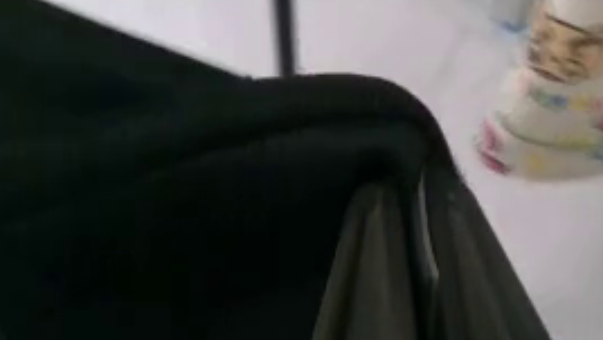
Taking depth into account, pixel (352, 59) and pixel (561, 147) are 97 cm apart.
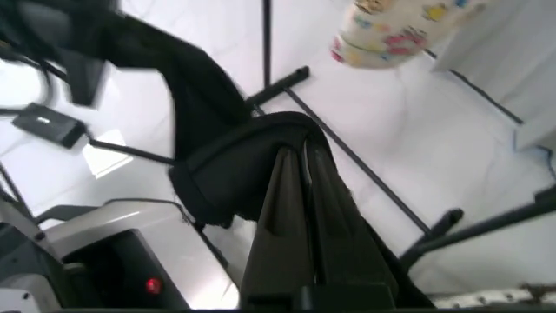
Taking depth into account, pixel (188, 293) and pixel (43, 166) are 74 cm apart.
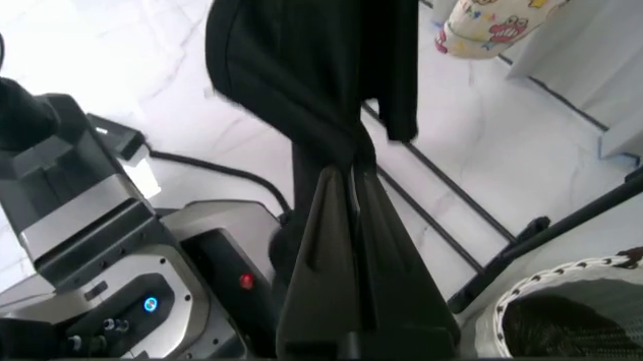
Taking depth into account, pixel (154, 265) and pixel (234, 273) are 23 cm apart.
